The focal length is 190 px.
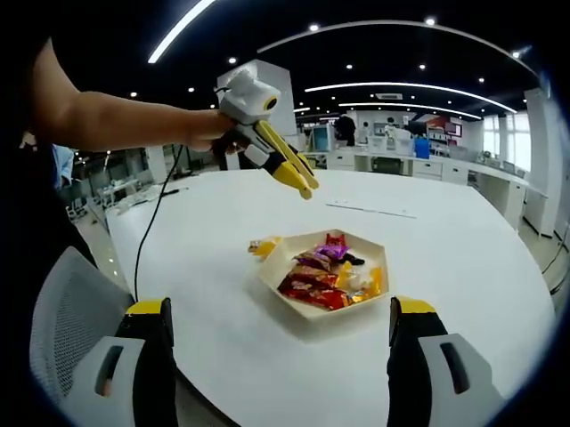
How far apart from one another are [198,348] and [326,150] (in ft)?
8.337

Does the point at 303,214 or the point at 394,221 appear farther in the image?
the point at 303,214

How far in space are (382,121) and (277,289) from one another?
262.16 inches

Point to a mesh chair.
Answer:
(67, 329)

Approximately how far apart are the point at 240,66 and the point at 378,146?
2.672 m

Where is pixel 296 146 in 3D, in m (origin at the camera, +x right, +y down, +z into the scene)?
(0.218, -1.076, 2.690)

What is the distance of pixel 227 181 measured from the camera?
1.209m

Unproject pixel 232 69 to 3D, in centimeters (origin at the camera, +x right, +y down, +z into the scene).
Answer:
(-88.6, -269.4, 255.3)

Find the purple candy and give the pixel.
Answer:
(329, 252)

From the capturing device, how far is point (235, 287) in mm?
296

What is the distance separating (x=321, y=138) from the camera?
2.367 m

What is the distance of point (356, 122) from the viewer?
526.8 cm

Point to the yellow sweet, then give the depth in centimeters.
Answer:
(263,246), 36.8 centimeters

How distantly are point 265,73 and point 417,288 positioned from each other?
11.312 feet

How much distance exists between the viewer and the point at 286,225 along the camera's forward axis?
502mm

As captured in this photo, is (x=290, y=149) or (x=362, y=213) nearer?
(x=290, y=149)

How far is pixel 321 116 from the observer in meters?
5.371

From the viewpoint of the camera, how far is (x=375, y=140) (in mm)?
2024

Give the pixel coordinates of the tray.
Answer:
(307,310)

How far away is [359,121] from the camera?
523.7 centimetres
